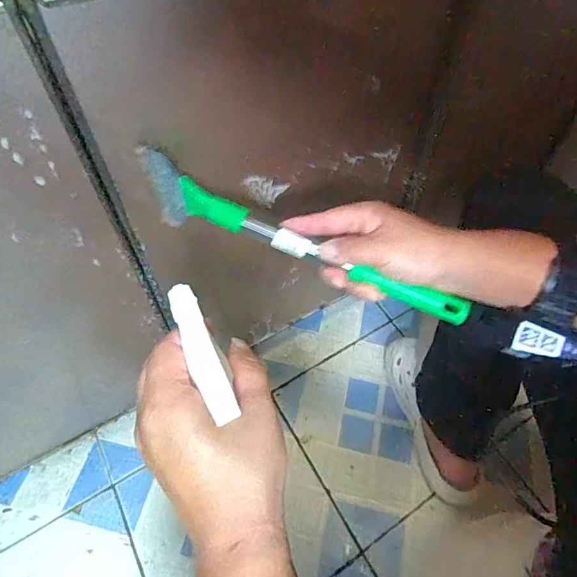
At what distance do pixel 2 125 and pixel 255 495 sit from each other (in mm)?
295

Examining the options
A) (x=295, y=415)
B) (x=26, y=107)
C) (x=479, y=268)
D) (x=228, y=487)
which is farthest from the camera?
(x=295, y=415)

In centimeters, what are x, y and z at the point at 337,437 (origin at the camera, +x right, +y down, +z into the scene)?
(9.2, 26.3, 81.4)

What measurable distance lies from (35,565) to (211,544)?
2.105 ft

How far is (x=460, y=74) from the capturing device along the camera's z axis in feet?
1.87

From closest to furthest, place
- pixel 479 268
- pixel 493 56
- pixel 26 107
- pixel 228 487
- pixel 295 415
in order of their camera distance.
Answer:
pixel 228 487
pixel 26 107
pixel 479 268
pixel 493 56
pixel 295 415

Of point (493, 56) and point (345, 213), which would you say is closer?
point (345, 213)

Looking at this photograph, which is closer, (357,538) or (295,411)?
(357,538)

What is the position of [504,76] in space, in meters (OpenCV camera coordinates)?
(0.349, -0.341, 0.665)

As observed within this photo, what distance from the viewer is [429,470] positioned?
776 mm

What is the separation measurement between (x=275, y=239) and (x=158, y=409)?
18.7 cm

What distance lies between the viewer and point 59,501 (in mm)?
757

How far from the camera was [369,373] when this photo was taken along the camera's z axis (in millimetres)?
872

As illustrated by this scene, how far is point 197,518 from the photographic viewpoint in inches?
9.92

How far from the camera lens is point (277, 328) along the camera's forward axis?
0.81 metres

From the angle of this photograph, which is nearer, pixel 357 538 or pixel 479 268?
pixel 479 268

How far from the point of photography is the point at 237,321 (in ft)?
2.60

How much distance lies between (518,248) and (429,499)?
546mm

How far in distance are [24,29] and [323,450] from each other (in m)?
0.73

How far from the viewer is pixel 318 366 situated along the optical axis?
0.89 m

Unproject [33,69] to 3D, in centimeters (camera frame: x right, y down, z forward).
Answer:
(-16.8, -14.7, 29.0)

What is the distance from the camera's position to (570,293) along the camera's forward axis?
13.74 inches

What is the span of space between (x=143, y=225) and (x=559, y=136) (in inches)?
27.56
